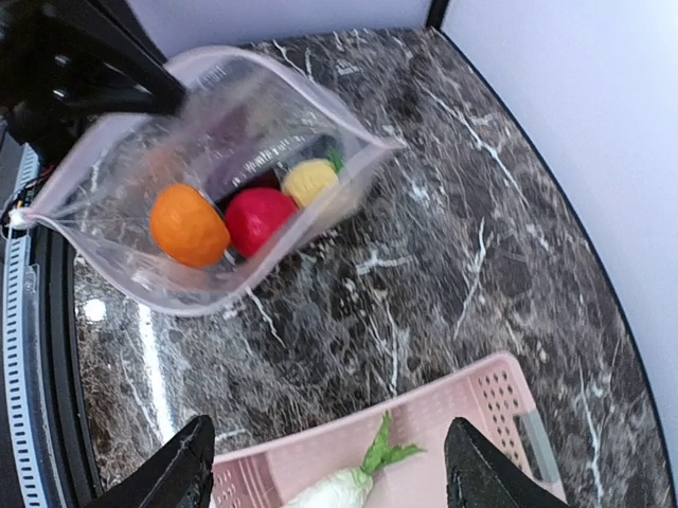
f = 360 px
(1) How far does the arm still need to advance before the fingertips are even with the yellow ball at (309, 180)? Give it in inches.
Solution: 11.3 inches.
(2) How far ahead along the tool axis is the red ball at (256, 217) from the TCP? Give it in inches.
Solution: 9.4 inches.
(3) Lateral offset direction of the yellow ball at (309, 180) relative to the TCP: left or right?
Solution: Left.
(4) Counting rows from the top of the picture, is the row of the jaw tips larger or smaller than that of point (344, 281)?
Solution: Larger.
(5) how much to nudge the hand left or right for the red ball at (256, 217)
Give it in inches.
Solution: Left by 2.6 inches.
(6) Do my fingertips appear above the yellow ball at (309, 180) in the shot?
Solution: No.
